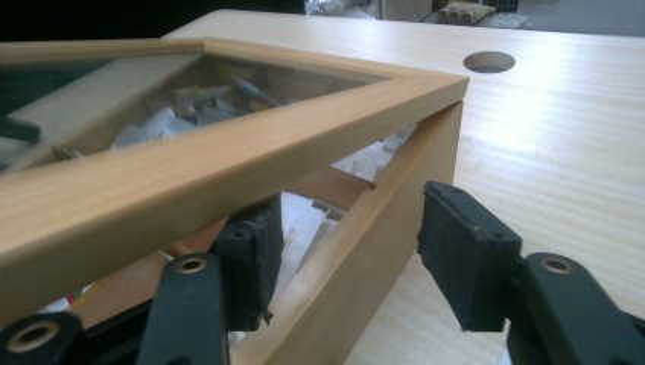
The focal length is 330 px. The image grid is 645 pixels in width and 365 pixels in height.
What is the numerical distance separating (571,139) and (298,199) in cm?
21.6

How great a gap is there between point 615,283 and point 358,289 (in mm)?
139

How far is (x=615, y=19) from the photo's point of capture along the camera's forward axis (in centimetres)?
155.1

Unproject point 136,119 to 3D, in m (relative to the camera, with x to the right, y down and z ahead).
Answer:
(-0.143, -0.048, 0.253)

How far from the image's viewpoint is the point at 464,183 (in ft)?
0.772

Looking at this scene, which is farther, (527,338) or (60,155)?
(60,155)

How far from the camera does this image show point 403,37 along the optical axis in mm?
419

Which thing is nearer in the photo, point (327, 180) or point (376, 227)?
point (376, 227)

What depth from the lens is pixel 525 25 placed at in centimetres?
165.5

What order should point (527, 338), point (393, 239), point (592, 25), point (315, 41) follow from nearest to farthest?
point (527, 338) → point (393, 239) → point (315, 41) → point (592, 25)

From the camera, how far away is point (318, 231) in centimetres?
16.4

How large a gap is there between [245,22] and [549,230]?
54.7 centimetres

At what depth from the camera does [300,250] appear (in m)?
0.161

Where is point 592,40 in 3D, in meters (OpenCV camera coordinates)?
(0.279, -0.147, 0.339)

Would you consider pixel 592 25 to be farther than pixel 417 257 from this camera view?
Yes

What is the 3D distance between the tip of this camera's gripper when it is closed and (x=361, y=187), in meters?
0.042

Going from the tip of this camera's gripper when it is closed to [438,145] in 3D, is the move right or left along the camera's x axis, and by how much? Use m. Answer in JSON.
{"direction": "right", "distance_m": 0.052}

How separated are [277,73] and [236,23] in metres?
0.391

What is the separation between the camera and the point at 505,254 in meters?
0.068

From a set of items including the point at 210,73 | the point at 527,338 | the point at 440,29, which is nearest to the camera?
the point at 527,338

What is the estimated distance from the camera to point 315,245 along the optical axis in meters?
0.162

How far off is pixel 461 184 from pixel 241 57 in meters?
0.198

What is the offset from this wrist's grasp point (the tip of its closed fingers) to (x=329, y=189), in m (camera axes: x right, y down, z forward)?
(-0.005, -0.003, 0.058)

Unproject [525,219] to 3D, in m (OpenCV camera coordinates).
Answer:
(0.128, 0.023, 0.207)

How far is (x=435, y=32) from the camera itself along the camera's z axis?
415 mm

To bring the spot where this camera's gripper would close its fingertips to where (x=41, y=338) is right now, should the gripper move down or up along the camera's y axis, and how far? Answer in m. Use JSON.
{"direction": "down", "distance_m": 0.017}

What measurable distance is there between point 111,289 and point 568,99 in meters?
0.350
